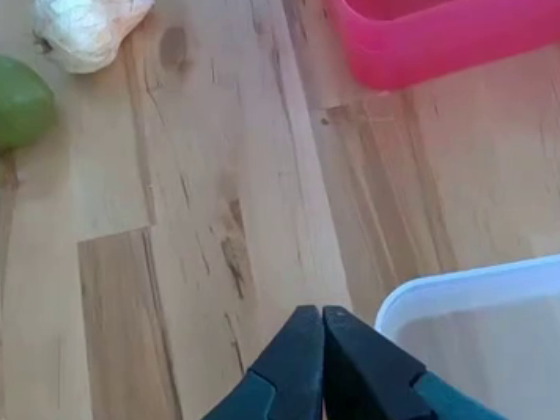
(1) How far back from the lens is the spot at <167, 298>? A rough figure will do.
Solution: Roughly 0.25 metres.
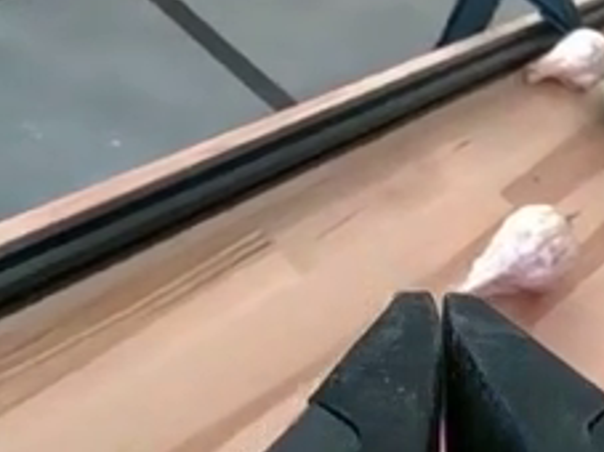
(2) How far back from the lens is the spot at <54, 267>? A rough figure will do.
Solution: Roughly 0.36 metres.
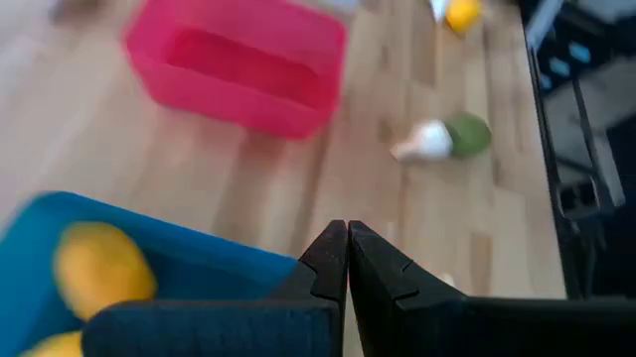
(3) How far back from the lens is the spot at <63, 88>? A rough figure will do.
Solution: Roughly 0.28 metres.
